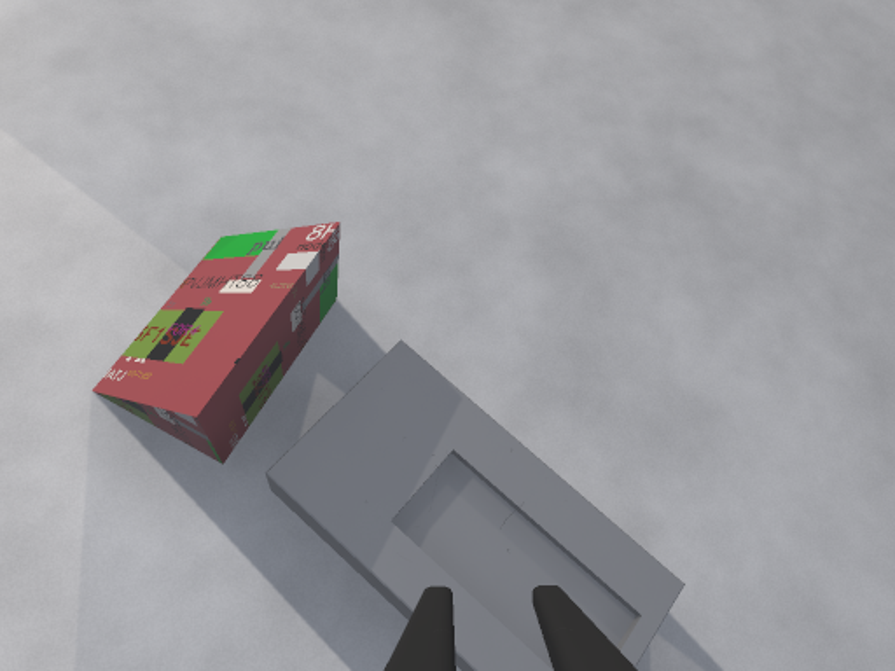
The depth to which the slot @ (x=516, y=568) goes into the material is 5 mm.
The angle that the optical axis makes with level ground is 63°.
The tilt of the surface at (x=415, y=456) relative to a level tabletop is 0°.
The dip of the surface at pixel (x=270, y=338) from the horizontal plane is 90°.
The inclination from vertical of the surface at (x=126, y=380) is 44°.
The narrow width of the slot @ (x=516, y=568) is 31 mm.
